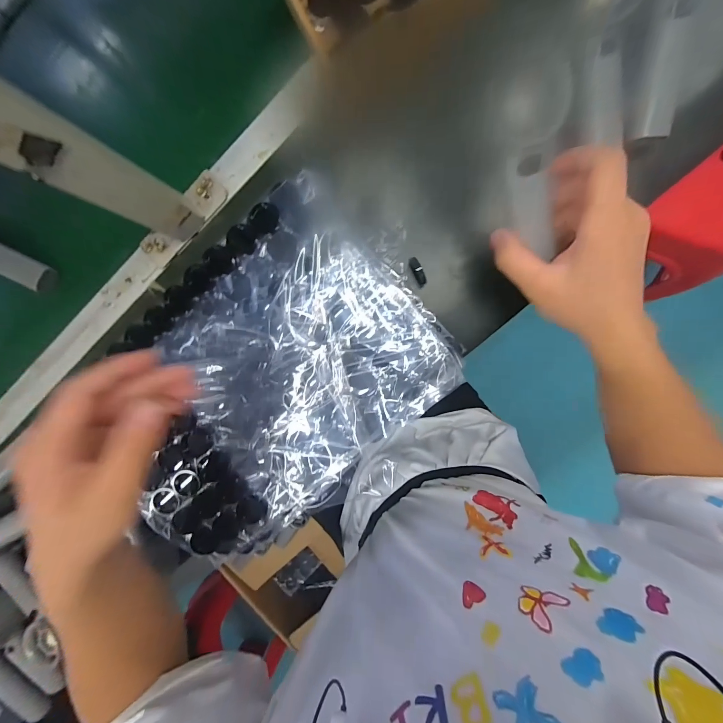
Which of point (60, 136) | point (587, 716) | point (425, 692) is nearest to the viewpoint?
point (587, 716)

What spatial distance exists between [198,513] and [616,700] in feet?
1.207

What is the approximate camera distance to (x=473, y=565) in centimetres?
25.0

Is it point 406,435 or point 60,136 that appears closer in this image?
point 60,136

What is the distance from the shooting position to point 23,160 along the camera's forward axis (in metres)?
0.208

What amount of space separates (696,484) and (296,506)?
1.128 ft

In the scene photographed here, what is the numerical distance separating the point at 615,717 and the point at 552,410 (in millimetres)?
450

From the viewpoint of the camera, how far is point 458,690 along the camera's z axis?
18.1cm

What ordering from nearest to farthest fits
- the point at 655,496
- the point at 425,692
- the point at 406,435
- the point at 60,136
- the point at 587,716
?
the point at 587,716, the point at 425,692, the point at 60,136, the point at 655,496, the point at 406,435

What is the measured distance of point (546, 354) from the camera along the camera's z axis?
54.3 cm

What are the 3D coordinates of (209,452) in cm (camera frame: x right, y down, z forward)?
(-16.8, 10.0, 35.5)

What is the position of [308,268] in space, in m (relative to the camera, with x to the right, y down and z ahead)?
(-0.053, -0.094, 0.323)

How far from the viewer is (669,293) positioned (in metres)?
0.690

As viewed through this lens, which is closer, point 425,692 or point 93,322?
point 425,692

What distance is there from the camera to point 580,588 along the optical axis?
20.2 centimetres

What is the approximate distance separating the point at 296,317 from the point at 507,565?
27.4 cm

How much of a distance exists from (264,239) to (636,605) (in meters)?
0.393

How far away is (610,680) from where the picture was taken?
0.516 feet

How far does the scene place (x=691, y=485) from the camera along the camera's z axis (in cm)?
24.4

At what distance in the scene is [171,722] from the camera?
0.255 m

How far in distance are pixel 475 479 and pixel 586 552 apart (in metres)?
0.167

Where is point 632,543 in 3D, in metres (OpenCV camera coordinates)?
(0.189, 0.127, 0.224)

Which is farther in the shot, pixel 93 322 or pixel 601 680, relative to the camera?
pixel 93 322
